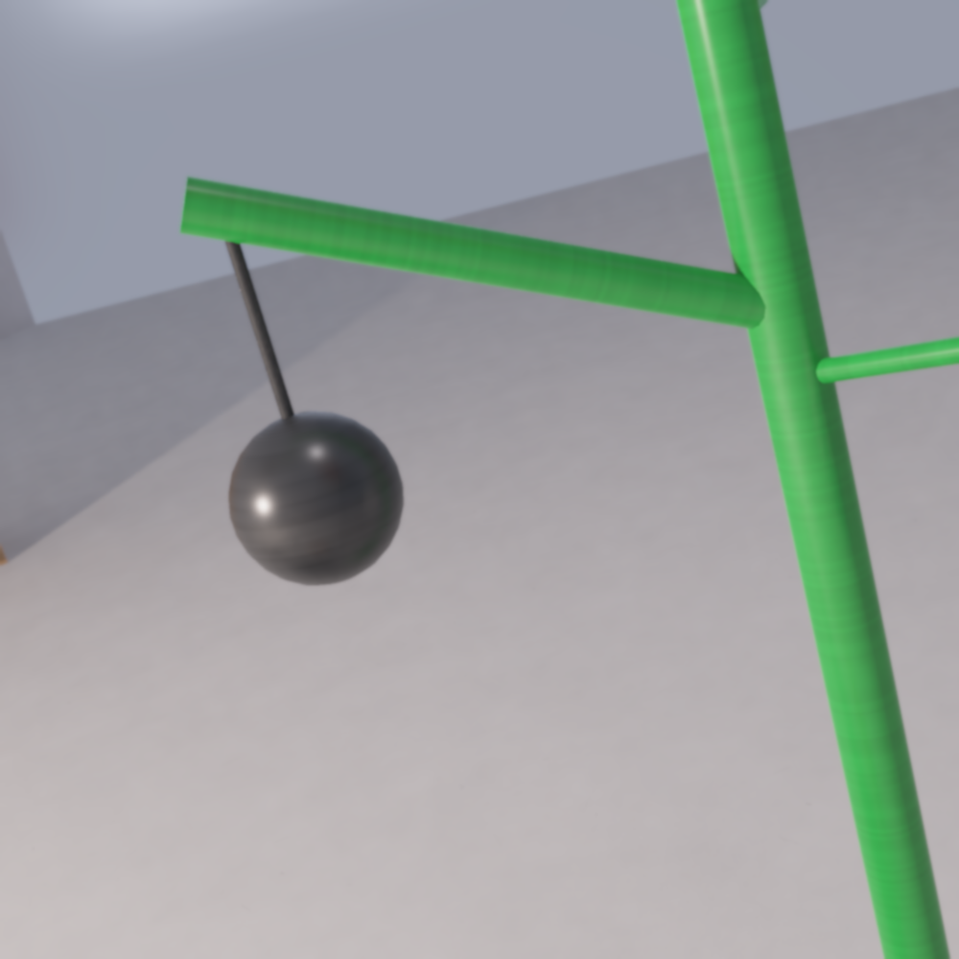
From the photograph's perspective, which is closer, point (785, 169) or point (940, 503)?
point (785, 169)

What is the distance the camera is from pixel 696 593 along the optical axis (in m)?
1.030

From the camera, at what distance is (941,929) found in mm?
392

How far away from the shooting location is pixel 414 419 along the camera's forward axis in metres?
1.843

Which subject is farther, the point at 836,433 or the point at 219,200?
the point at 836,433

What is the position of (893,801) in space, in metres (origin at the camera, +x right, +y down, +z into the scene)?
(0.115, 0.090, 0.377)

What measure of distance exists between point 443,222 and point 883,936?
24.4 centimetres

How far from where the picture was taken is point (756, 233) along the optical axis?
333mm

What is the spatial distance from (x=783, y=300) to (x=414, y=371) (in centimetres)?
184.4

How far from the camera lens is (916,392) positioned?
4.453ft

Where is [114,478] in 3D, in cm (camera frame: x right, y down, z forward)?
(-54.2, -0.2, 200.8)

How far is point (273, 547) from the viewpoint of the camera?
315 mm

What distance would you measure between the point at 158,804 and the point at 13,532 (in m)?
1.011

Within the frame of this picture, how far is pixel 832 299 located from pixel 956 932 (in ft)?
4.462

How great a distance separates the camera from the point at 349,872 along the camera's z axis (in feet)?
2.568

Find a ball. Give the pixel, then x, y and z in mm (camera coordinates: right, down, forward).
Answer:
[315, 498], at (-38, 4, 310)

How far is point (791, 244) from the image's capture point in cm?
33.4

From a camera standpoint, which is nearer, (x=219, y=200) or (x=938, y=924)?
(x=219, y=200)
